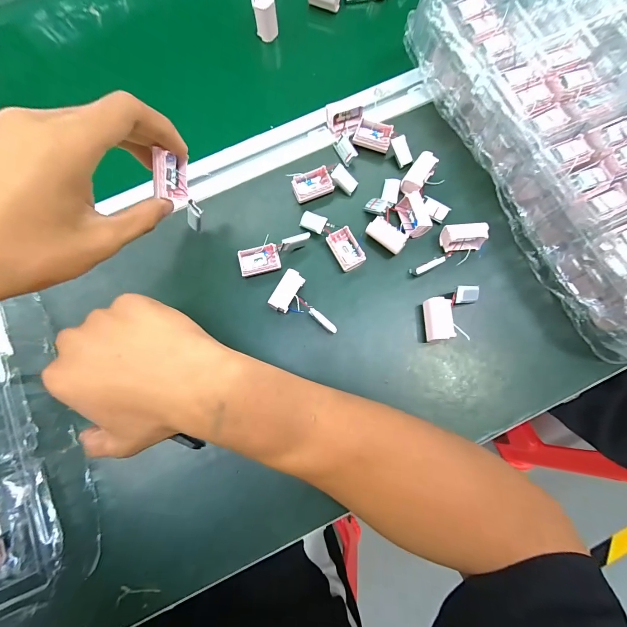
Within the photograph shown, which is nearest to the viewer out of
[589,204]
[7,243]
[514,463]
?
[7,243]

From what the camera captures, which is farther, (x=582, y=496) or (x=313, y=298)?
(x=582, y=496)

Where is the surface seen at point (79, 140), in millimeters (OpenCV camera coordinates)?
(-115, -85, 159)

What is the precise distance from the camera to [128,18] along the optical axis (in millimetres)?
454

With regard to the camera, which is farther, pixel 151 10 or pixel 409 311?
pixel 151 10

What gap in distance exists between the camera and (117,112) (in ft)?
0.564

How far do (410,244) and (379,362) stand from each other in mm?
110

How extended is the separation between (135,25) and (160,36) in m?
0.039

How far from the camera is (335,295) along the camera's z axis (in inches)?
11.04

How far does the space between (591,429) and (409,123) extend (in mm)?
441

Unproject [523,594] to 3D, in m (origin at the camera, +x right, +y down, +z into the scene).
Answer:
(0.122, 0.164, 0.189)

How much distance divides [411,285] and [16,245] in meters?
0.265

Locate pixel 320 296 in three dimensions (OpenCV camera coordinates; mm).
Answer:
(6, -15, 280)

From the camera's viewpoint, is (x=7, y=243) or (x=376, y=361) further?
(x=376, y=361)

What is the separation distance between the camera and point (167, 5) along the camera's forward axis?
1.533 feet

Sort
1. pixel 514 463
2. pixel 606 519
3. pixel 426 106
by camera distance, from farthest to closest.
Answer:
1. pixel 606 519
2. pixel 514 463
3. pixel 426 106

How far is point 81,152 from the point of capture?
163 millimetres

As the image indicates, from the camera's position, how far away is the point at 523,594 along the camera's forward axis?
0.620 ft

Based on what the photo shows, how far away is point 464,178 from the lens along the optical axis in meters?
0.302

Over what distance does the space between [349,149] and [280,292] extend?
0.494 feet

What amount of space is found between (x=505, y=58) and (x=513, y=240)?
0.486 ft

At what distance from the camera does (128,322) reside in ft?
0.652

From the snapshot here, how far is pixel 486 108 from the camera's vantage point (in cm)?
26.5
